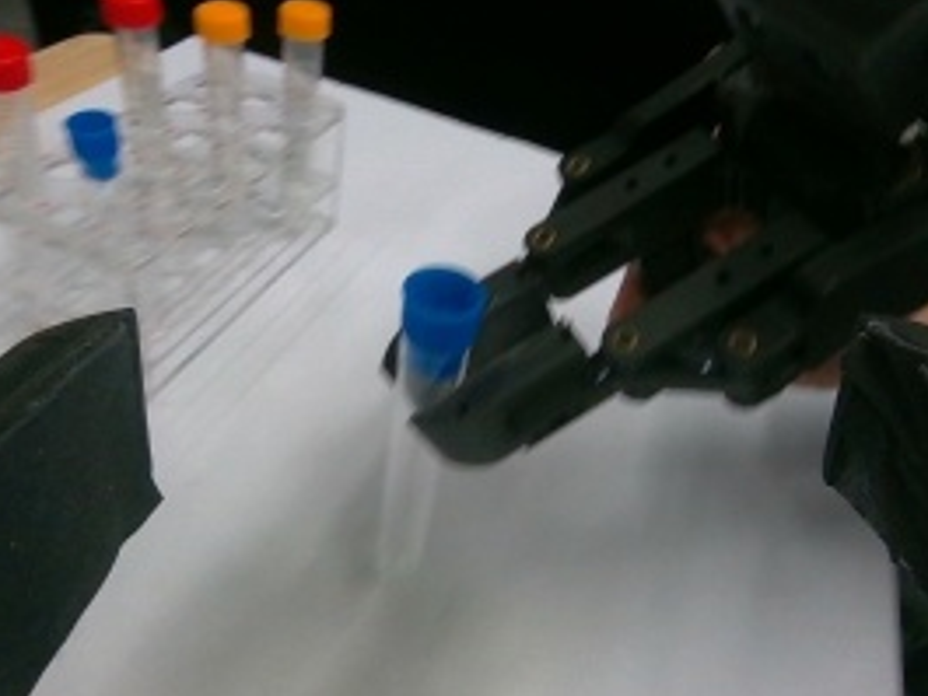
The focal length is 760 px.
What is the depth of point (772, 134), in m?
0.163
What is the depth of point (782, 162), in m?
0.160
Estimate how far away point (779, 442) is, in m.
0.337
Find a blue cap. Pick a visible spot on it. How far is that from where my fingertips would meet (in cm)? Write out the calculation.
Where the fingertips would meet: pixel (481, 370), depth ≈ 11.4 cm
Blue cap: pixel (446, 295), depth ≈ 15.6 cm
Ahead = object depth - fingertip depth = 15.6 - 11.4 = 4.2 cm
Right of the fingertips ≈ -0.4 cm
Down from the fingertips ≈ -1.2 cm
Distance = √(ahead² + right² + down²) = √(4.2² + (-0.4)² + (-1.2)²) = 4.4 cm
